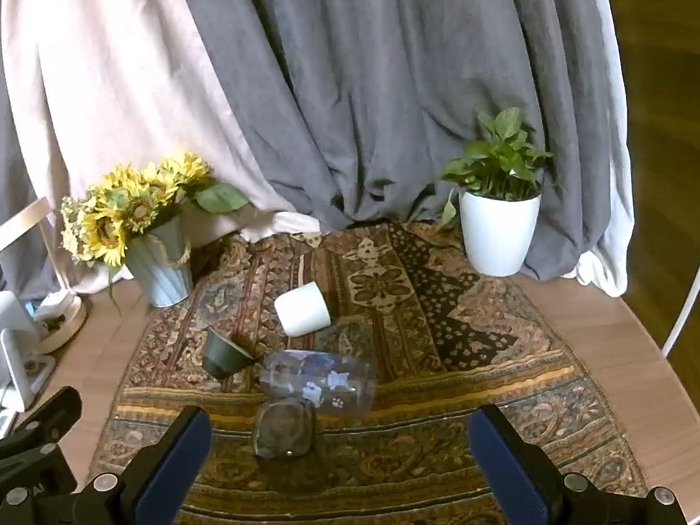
How wide is the white cup, for grasping purposes?
[A] 0.124 m [B] 0.066 m
[B]
Between the white plant pot located at (498,228) and the white cup located at (300,309), what's the distance?
[A] 0.326 m [B] 0.165 m [C] 0.644 m [D] 1.274 m
[A]
Give me the range from the camera to the white cup.
[A] 0.482 m [B] 0.267 m [C] 0.148 m [D] 0.082 m
[A]
From the camera, how far is the white plant pot?
[A] 0.191 m [B] 0.118 m [C] 0.499 m [D] 0.309 m
[C]
